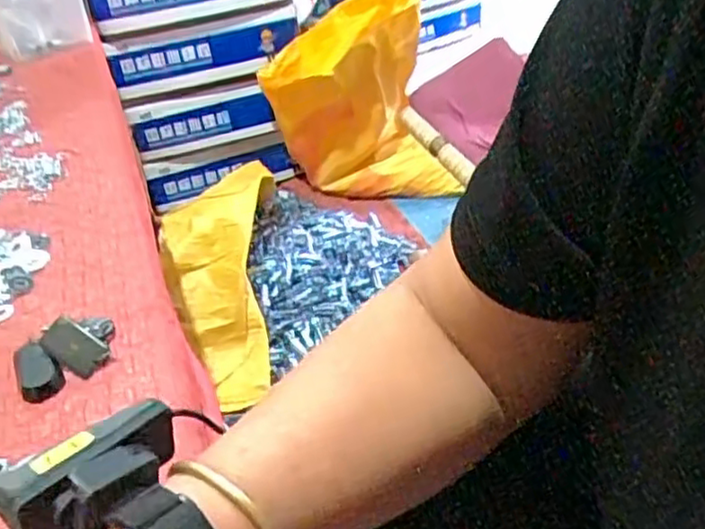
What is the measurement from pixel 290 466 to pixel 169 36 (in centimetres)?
132.3

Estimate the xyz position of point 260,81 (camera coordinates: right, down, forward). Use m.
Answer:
(-0.195, -0.386, 1.455)

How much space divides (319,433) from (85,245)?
1.389 ft

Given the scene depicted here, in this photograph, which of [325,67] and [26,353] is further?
[325,67]

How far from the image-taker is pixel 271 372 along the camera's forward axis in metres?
1.086

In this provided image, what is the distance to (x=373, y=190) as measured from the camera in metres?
1.466

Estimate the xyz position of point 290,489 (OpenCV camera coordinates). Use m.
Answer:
(-0.025, 0.089, 0.273)

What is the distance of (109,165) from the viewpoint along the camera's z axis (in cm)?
77.5

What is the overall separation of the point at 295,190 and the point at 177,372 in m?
1.037

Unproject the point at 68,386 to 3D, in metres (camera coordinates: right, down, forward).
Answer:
(-0.203, 0.087, 0.489)

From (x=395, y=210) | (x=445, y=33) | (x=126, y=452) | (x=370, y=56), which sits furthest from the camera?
(x=445, y=33)

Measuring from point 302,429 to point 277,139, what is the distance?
130.3 cm

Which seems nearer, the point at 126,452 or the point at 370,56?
the point at 126,452

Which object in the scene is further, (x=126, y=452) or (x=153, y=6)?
(x=153, y=6)

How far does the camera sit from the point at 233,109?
149.4cm

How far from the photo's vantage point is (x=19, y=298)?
582mm

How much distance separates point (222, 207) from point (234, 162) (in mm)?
407

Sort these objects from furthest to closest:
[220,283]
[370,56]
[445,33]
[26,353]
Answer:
[445,33] > [370,56] > [220,283] > [26,353]

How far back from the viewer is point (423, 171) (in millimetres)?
1448

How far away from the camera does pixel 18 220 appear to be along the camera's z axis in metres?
0.702

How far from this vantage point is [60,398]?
480mm

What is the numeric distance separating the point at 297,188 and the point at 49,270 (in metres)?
0.940

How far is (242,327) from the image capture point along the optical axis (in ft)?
3.606
